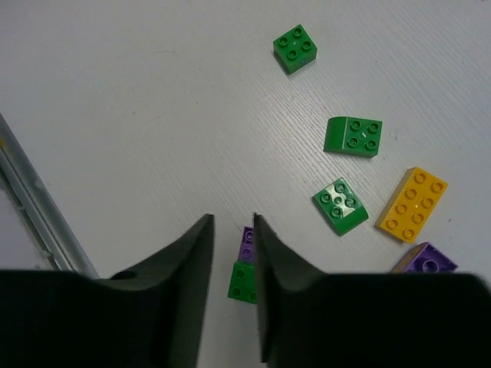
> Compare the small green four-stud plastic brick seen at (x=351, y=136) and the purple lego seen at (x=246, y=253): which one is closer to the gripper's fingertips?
the purple lego
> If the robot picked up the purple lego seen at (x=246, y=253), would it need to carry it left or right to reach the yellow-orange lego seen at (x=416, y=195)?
right
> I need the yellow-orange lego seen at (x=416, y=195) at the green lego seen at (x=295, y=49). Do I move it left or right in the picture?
left
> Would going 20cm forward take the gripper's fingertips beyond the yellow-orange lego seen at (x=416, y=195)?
yes
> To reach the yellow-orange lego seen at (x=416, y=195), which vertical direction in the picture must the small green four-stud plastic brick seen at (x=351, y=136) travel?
down
